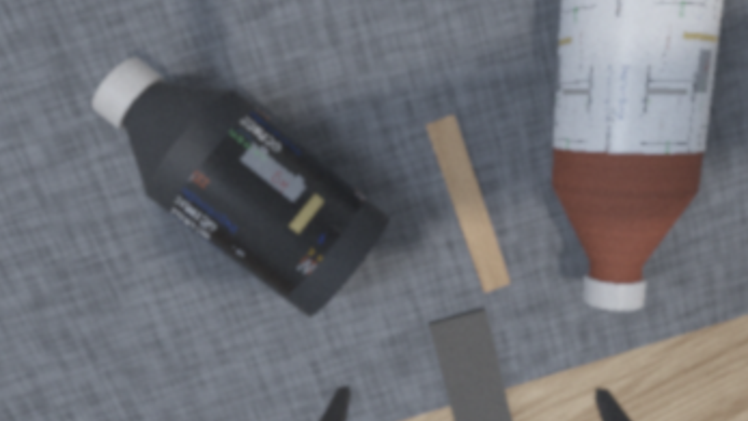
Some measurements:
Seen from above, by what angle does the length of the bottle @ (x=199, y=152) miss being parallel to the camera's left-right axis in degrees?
40

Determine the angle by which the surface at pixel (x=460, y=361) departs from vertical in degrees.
90

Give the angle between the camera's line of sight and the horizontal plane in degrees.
81

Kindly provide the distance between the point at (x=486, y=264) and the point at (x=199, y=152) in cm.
15.6

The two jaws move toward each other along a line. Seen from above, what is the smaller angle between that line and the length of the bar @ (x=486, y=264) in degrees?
70

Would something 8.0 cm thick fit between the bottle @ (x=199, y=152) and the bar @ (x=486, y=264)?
No

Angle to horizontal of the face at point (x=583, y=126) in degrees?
57

